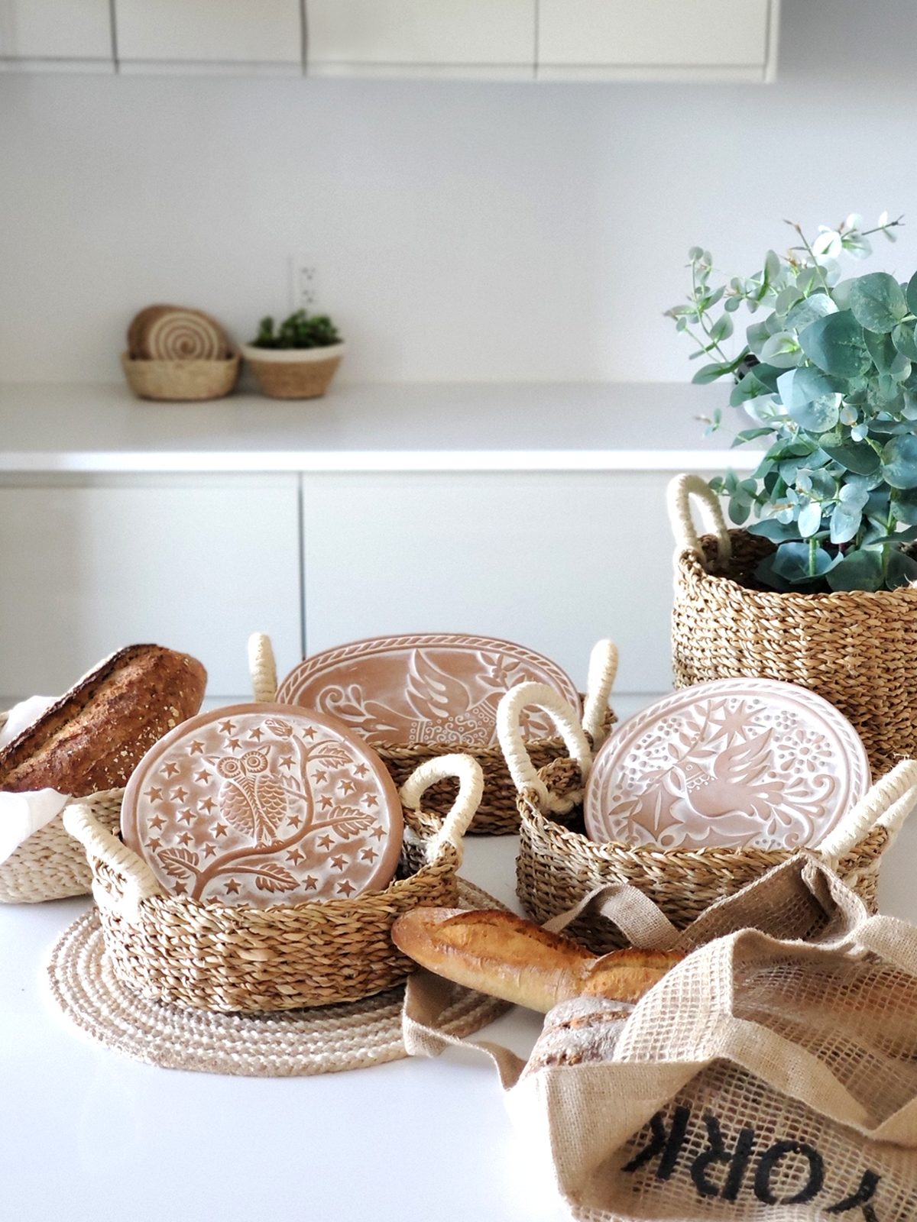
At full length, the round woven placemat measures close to 0.30 metres.
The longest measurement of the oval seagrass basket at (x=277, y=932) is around 0.24 metres.
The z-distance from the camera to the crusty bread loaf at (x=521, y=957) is 1.32 metres.
